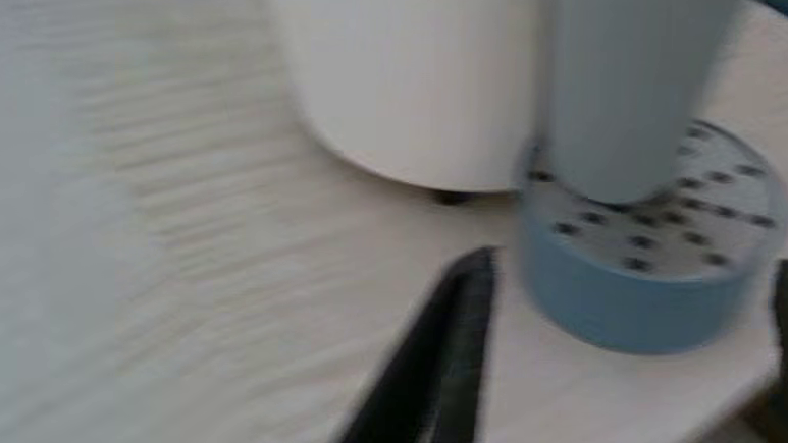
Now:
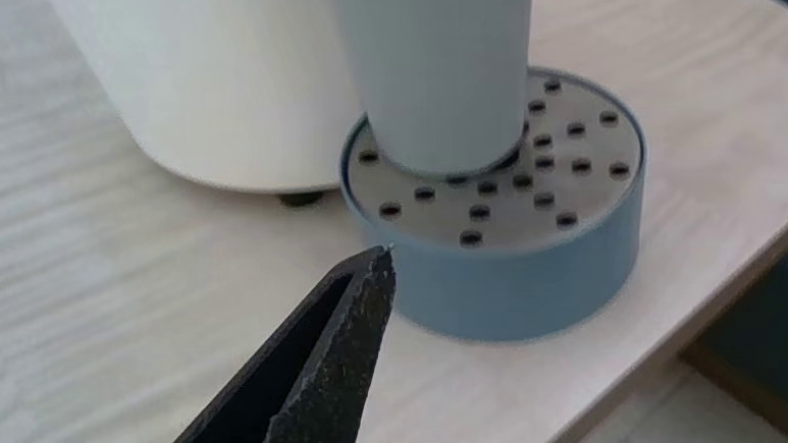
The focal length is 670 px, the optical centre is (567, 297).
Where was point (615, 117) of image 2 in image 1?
[758, 172]
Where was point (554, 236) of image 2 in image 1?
[706, 273]
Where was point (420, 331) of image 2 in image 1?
[566, 333]
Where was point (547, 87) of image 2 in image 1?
[692, 133]
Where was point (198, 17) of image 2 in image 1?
[423, 38]
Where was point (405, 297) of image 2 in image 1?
[559, 304]
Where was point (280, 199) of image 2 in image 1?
[435, 195]
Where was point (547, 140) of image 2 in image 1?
[693, 182]
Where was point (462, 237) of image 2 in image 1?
[628, 263]
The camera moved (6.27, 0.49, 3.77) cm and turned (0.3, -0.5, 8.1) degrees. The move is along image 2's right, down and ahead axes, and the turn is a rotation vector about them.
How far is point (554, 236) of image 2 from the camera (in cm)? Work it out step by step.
Match in image 1: (706, 273)
Lens distortion: small
Corrected for the turn = (706, 273) rotated by (-0.3, 0.5, -8.1) degrees = (708, 257)
Shift in x = 708 - 554 = 154 px
Pixels from centre = 708 - 567 = 141 px
Depth = (focal length * move right - pixels from centre * move ahead) / shift = (670 * 6.27 - 141 * 3.77) / 154 = (4200.9 - 531.57) / 154 = 3669.33 / 154 = 23.8 cm
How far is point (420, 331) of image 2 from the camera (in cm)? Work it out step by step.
Match in image 1: (566, 333)
Lens distortion: small
Corrected for the turn = (566, 333) rotated by (-0.3, 0.5, -8.1) degrees = (577, 336)
Shift in x = 577 - 420 = 157 px
Pixels from centre = 577 - 567 = 10 px
Depth = (focal length * move right - pixels from centre * move ahead) / shift = (670 * 6.27 - 10 * 3.77) / 157 = (4200.9 - 37.7) / 157 = 4163.2 / 157 = 26.5 cm
